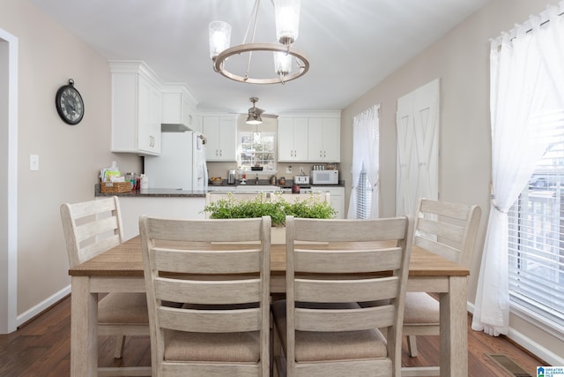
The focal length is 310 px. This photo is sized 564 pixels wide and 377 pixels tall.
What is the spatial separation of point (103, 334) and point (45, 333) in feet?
4.02

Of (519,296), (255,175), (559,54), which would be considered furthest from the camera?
(255,175)

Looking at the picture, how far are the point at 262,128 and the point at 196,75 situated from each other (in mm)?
2506

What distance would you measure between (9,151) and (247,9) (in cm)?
196

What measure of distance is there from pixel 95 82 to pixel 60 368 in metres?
2.64

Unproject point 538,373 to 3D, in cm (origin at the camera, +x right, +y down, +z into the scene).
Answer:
(141, 101, 171)

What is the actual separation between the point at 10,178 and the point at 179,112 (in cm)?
246

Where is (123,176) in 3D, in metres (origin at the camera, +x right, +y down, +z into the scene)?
(-1.94, -0.15, 3.82)

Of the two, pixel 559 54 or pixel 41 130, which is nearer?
pixel 559 54

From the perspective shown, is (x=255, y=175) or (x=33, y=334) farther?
(x=255, y=175)

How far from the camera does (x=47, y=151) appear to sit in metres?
2.53

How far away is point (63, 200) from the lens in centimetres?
275

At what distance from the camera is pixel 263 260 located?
98cm

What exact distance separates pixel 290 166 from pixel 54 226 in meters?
4.25

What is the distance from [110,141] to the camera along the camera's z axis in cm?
350

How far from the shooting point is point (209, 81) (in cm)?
412

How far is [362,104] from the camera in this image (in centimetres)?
479

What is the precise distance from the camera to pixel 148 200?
10.6 feet

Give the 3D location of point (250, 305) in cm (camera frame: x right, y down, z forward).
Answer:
(-15, 56, 150)

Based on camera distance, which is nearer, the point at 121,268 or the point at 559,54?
the point at 121,268

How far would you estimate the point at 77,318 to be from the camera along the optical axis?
1168mm

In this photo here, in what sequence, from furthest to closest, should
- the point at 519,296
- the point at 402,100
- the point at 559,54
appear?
the point at 402,100 > the point at 519,296 > the point at 559,54

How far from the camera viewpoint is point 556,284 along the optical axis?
1.80 meters
